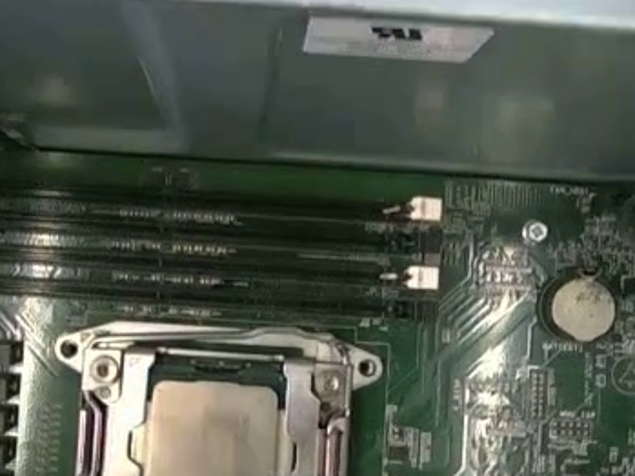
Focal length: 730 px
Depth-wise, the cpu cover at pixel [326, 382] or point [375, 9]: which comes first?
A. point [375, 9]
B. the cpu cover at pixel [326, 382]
A.
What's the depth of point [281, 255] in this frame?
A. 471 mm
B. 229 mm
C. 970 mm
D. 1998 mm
B.
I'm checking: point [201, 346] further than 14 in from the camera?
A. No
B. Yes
A.
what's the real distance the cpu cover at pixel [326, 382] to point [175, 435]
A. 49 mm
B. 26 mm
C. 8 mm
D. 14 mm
A.
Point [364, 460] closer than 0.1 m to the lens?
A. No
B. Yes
A.
